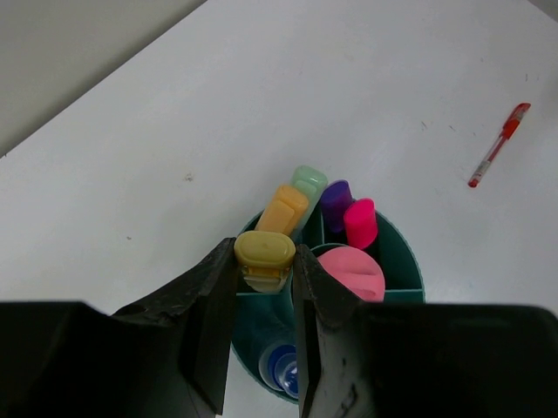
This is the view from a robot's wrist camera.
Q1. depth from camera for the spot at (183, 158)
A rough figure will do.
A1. It's roughly 0.35 m from the lens.

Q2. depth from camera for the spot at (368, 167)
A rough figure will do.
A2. It's roughly 0.38 m from the lens.

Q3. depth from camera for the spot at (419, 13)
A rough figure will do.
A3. It's roughly 0.45 m from the lens.

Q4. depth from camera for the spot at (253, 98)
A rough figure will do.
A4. It's roughly 0.38 m from the lens.

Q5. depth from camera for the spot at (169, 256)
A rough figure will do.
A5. It's roughly 0.32 m from the lens.

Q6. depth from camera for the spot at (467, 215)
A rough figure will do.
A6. It's roughly 0.38 m from the lens.

